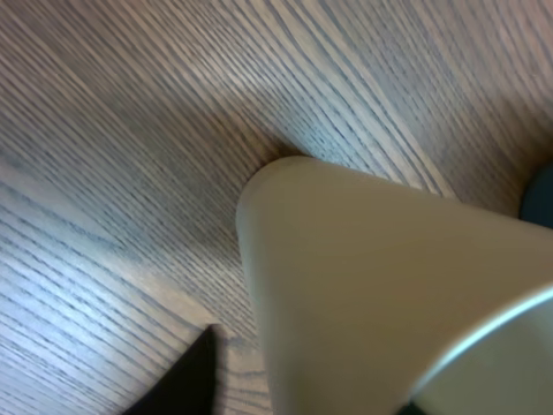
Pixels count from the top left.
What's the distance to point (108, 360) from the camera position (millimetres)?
219
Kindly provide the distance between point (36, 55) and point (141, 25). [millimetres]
49
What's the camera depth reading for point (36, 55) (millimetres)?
169
